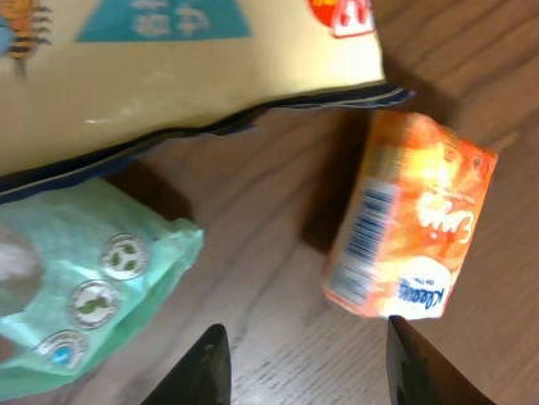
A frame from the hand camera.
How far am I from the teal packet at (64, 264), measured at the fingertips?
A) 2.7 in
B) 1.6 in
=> A
